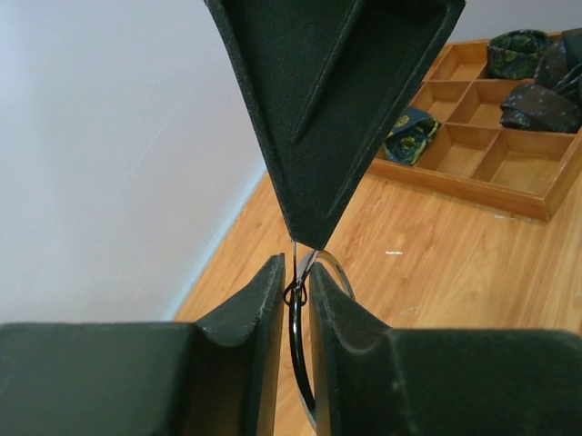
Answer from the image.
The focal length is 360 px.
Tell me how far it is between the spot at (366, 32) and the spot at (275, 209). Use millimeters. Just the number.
649
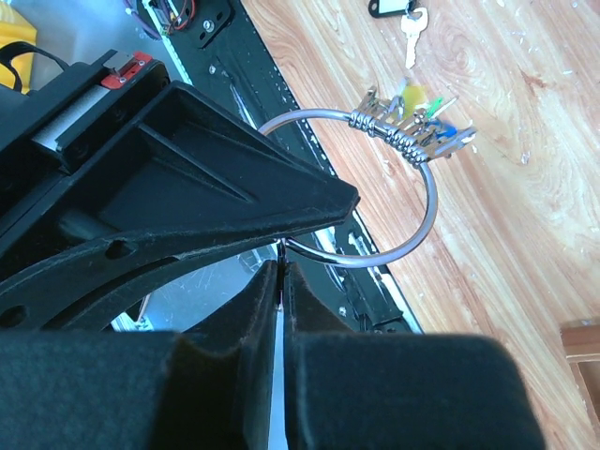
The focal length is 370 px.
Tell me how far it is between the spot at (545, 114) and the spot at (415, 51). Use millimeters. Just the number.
131
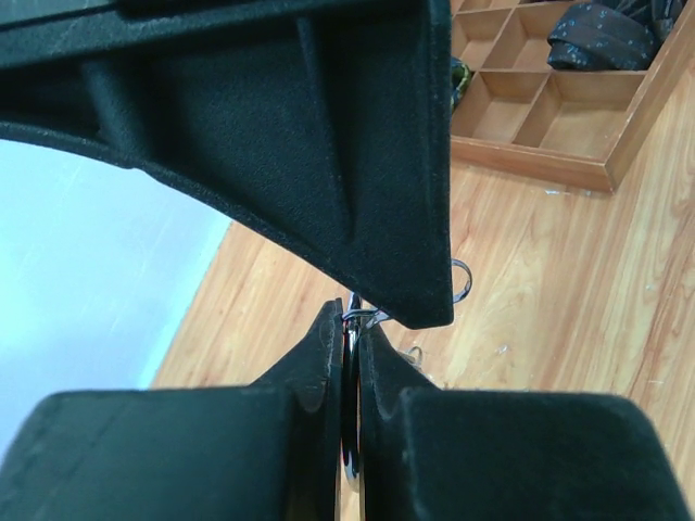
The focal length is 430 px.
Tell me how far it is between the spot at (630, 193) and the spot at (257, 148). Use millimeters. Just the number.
379
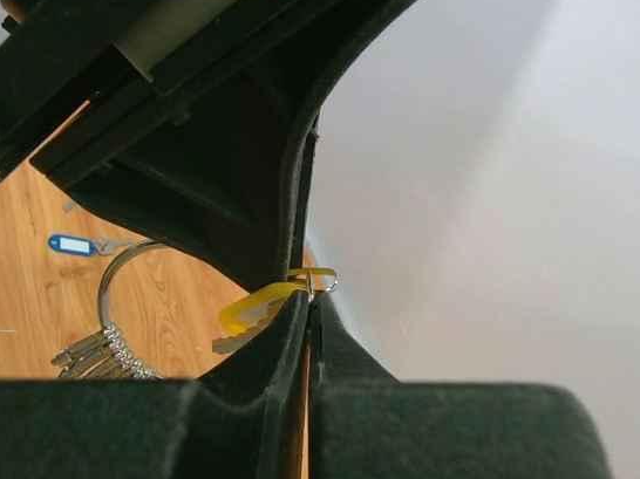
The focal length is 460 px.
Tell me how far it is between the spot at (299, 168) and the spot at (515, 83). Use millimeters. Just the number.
646
